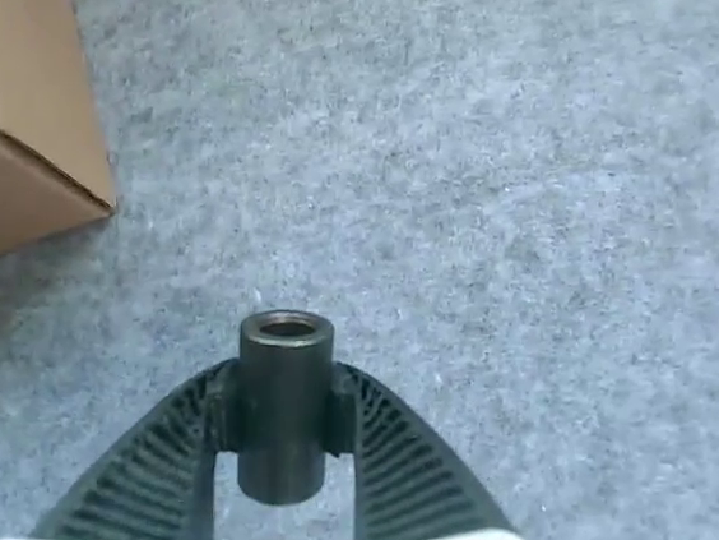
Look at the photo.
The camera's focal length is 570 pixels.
<question>I want to know how far the box at <22, 178> is from the camera. [m]</question>
<answer>0.158 meters</answer>
<question>Of pixel <399, 361> and the black sleeve at <286, 393>, which lies nearer to the camera?</question>
<answer>The black sleeve at <286, 393></answer>
<question>Say which is nearer to the lens: pixel <337, 252> or pixel <578, 532>.</question>
<answer>Pixel <578, 532></answer>
<question>How much distance separates the camera from pixel <295, 45>? [m]</question>
<answer>0.206 meters</answer>
<question>How far away from the viewer does pixel <126, 41> sit? [m]</question>
<answer>0.216 meters</answer>
